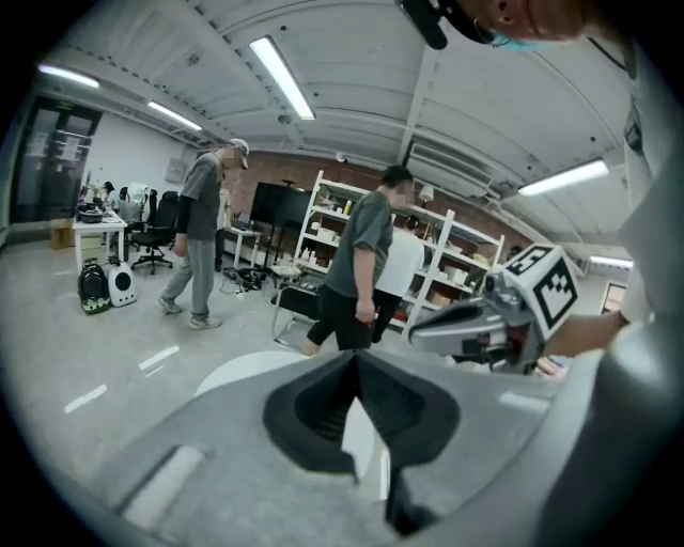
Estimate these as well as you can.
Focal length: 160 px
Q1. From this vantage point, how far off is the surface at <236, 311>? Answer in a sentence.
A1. The depth is 155 cm.

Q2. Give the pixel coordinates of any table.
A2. <242, 371>

